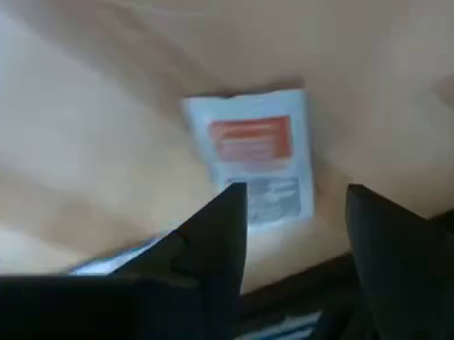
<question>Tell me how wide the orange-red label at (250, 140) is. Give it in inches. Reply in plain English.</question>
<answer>The orange-red label at (250, 140) is approximately 0.7 in in width.</answer>
